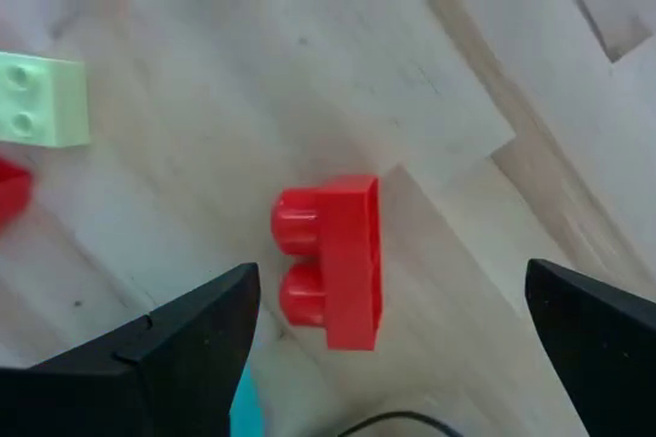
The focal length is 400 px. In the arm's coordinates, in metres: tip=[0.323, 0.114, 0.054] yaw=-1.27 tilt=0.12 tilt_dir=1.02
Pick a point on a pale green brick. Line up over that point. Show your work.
Pale green brick: pixel (29, 100)
Spot straight below the gripper: (402, 221)
Error right in the image ≈ -0.134 m
Error up in the image ≈ 0.050 m
Image right, in the arm's axes = (cos(yaw), sin(yaw)) = (cos(-1.27), sin(-1.27)) = (0.296, -0.955)
Image up, in the arm's axes = (-sin(yaw), cos(yaw)) = (0.955, 0.296)
Move = error right × image right + error up × image up = -0.134 × (0.296, -0.955) + 0.050 × (0.955, 0.296) = (0.008, 0.143) m
New position = tip + move = (0.323, 0.114) + (0.008, 0.143) = (0.331, 0.257) m
Length of the move = √(0.008² + 0.143²) = 0.143 m
Already lined up (within 0.02 m)? 0.143 ≥ 0.02, so no
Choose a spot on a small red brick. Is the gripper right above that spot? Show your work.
Small red brick: pixel (332, 262)
Spot straight below the gripper: (402, 221)
Error right in the image ≈ -0.025 m
Error up in the image ≈ -0.007 m
Image right, in the arm's axes = (cos(yaw), sin(yaw)) = (cos(-1.27), sin(-1.27)) = (0.296, -0.955)
Image up, in the arm's axes = (-sin(yaw), cos(yaw)) = (0.955, 0.296)
Move = error right × image right + error up × image up = -0.025 × (0.296, -0.955) + (-0.007) × (0.955, 0.296) = (-0.014, 0.022) m
New position = tip + move = (0.323, 0.114) + (-0.014, 0.022) = (0.309, 0.136) m
Length of the move = √((-0.014)² + 0.022²) = 0.026 m
Lined up (within 0.02 m)? 0.026 ≥ 0.02, so no
